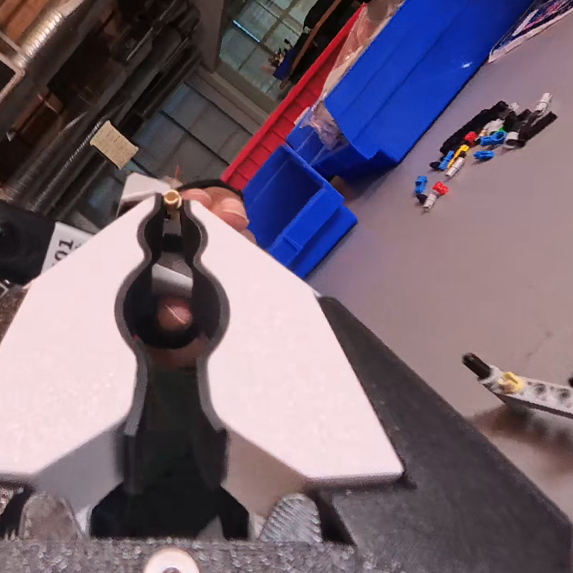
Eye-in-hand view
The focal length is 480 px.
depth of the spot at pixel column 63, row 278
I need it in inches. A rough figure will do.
4 in
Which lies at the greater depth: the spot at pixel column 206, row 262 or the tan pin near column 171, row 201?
The tan pin near column 171, row 201
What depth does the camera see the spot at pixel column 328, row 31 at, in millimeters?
3328 mm
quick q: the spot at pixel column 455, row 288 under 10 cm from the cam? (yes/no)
No
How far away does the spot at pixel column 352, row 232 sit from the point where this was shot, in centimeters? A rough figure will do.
49 cm
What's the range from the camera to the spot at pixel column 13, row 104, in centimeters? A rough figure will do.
331 cm
